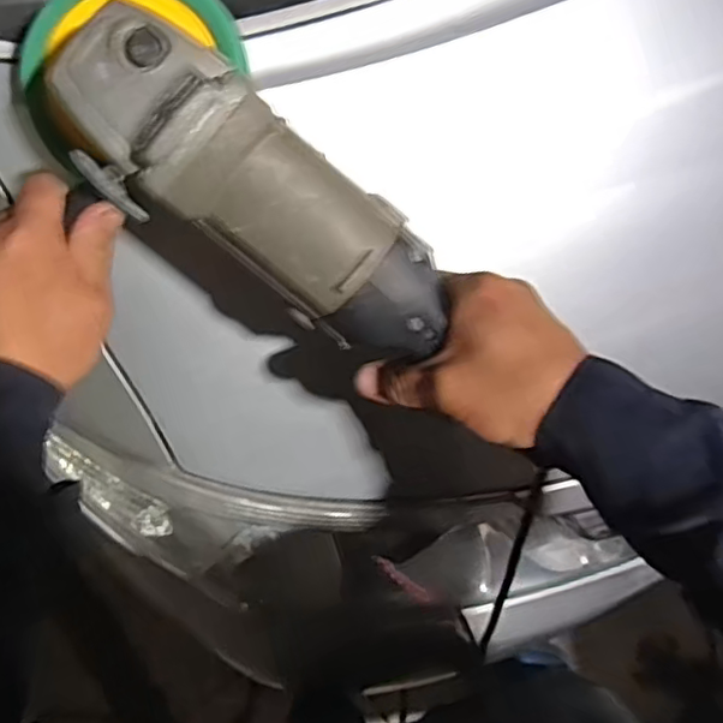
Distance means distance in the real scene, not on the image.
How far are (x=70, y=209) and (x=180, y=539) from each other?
363mm

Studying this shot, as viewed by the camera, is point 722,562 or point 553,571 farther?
point 553,571

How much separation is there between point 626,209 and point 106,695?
4.313 ft

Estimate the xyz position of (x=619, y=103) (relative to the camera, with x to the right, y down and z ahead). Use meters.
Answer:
(0.443, -0.458, 1.284)

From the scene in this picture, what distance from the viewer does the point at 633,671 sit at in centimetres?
155.0

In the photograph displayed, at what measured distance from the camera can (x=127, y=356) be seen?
0.524m

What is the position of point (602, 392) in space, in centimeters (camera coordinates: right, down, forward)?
(11.8, 1.2, 39.4)

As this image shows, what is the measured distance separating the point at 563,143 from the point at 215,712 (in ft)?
4.048

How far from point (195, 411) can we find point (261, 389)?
2.20 inches

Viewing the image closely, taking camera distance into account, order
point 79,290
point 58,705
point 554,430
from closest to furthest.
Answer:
point 79,290 → point 554,430 → point 58,705

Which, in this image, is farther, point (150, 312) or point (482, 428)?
point (150, 312)

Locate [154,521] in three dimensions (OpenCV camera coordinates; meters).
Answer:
(-0.186, 0.139, 0.636)

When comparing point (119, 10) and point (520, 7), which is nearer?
point (119, 10)

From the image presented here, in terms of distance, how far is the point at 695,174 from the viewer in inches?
50.16

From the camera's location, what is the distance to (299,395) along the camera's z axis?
1.847 feet

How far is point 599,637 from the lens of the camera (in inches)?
61.84

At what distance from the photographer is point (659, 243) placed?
1.371 m

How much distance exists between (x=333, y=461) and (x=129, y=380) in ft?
0.567

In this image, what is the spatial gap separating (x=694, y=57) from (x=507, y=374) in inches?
40.28

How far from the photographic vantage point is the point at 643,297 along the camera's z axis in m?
1.434

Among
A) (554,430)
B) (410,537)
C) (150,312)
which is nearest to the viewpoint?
(554,430)

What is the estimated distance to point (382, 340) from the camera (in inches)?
16.39

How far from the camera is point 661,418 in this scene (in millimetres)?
385
